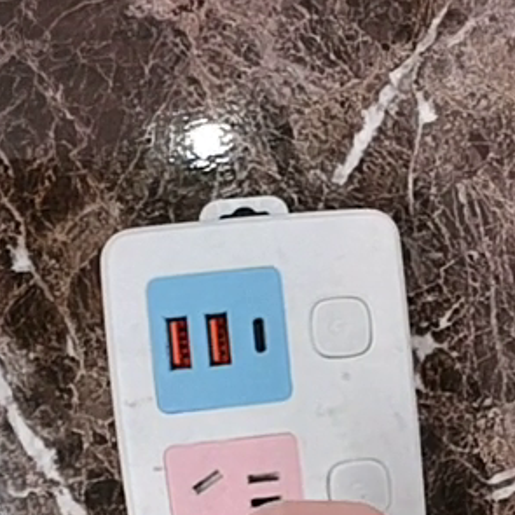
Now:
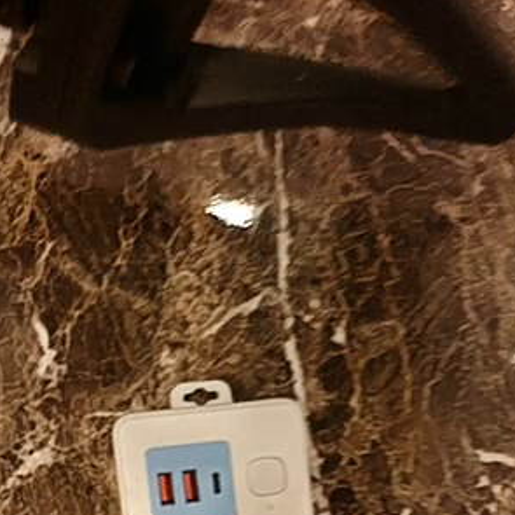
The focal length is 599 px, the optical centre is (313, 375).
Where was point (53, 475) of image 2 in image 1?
out of view
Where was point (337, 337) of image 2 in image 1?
[18, 264]
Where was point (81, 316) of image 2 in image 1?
out of view
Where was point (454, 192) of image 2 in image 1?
out of view
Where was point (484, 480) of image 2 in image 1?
hidden
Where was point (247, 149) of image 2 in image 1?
out of view
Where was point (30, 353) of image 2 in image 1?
out of view
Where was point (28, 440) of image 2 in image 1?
out of view
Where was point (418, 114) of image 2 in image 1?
moved
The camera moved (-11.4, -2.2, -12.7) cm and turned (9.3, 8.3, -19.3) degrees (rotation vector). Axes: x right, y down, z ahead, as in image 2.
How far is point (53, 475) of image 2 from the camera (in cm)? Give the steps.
In image 1: out of view, so can't triangulate
Depth by eye: about 24.1 cm
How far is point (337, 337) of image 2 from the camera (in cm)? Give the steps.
In image 1: (18, 264)
Lens distortion: too large to triangulate
Depth by eye: about 28.6 cm
